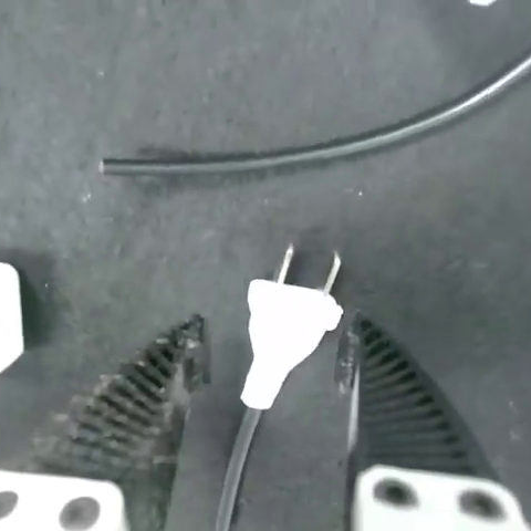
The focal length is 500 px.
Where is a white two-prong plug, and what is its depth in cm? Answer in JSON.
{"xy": [291, 315], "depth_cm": 14.1}
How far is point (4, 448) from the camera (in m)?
0.168
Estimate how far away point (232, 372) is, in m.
0.153
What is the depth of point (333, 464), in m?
0.162
